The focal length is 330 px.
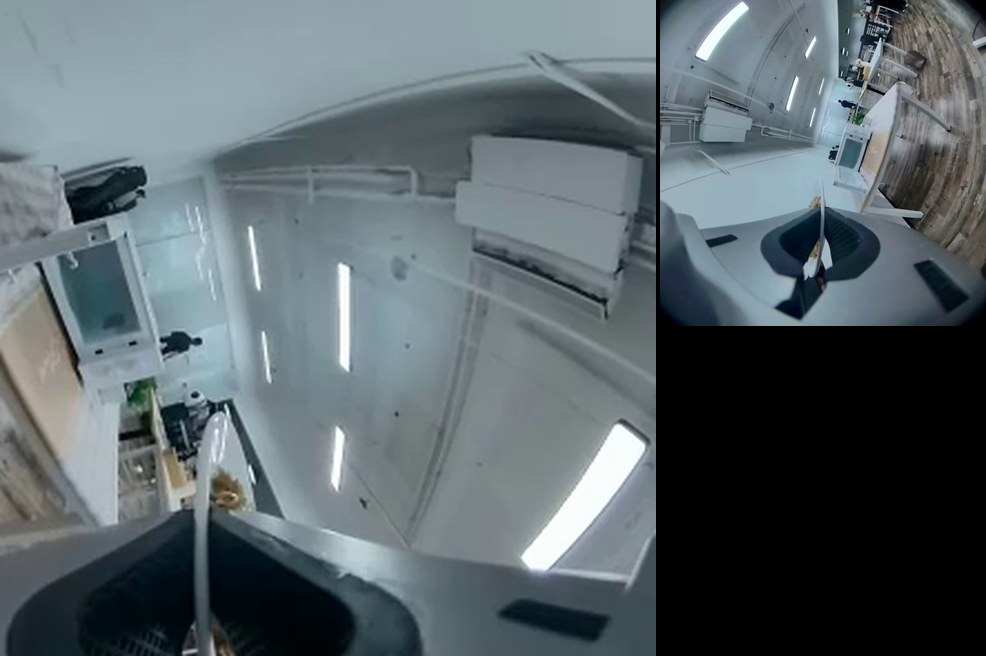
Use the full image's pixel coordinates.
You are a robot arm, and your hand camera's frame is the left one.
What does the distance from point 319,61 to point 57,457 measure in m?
1.19

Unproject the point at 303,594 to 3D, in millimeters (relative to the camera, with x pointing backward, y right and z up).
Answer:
(-65, -1, -60)

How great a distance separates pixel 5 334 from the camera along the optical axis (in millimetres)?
406

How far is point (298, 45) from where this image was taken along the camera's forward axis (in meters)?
0.66

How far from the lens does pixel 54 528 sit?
61.2 centimetres

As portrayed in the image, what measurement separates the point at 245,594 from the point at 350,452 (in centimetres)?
524.3

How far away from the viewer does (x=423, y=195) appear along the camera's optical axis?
231.8 centimetres

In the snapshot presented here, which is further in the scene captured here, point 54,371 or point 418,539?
point 418,539

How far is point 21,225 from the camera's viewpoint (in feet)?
1.85

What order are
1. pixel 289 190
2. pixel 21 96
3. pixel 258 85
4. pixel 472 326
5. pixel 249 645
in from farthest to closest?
pixel 289 190 > pixel 472 326 > pixel 258 85 > pixel 21 96 > pixel 249 645

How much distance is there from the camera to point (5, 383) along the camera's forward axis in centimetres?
40.6

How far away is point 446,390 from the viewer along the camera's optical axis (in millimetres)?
3481

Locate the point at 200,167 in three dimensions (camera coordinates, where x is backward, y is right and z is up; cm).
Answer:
(-483.3, -183.8, 259.9)

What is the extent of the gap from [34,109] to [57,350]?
620 millimetres

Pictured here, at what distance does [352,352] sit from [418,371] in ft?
2.52

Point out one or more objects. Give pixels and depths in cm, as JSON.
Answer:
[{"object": "plate", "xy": [205, 610], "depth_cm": 8.0}]

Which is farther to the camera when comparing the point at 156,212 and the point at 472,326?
the point at 156,212

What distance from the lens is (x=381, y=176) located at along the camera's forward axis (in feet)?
8.12
